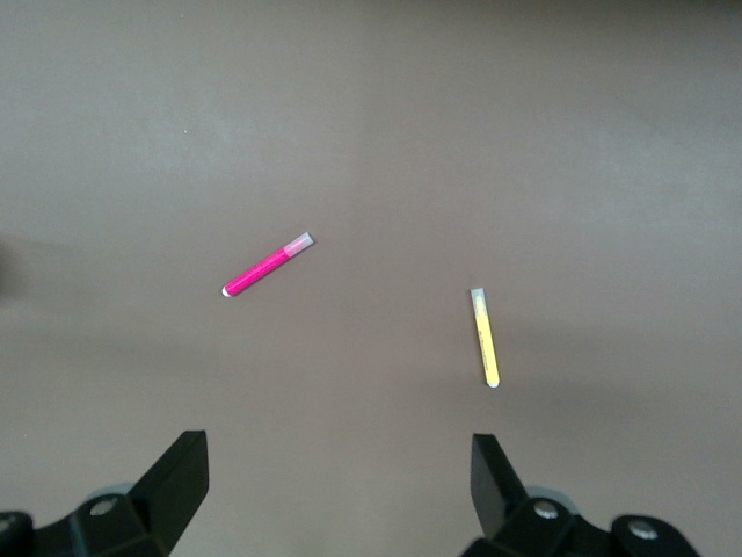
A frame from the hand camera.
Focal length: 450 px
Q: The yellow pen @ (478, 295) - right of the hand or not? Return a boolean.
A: True
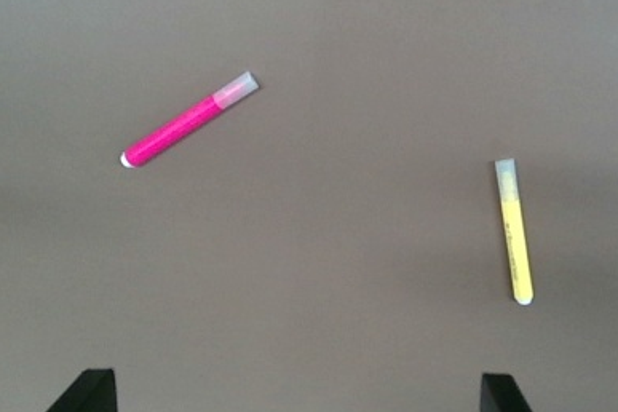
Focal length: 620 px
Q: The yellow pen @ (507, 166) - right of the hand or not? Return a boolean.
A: True
